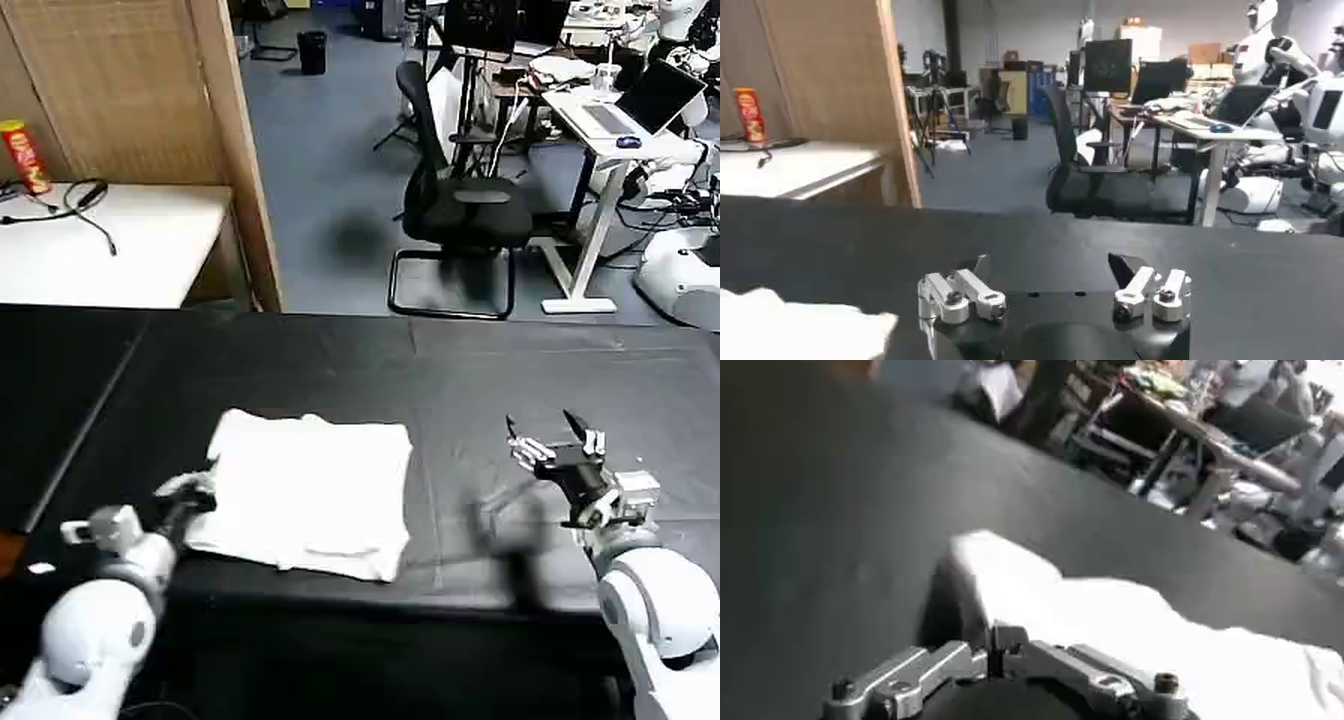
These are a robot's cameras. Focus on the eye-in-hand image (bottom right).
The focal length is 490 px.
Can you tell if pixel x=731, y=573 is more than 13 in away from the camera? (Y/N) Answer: N
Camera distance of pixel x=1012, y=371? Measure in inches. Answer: 134.1 in
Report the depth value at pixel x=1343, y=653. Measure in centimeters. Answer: 49.4 cm
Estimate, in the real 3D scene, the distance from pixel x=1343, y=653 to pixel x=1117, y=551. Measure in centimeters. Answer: 23.1 cm
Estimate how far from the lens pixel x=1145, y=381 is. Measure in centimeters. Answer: 223.5 cm
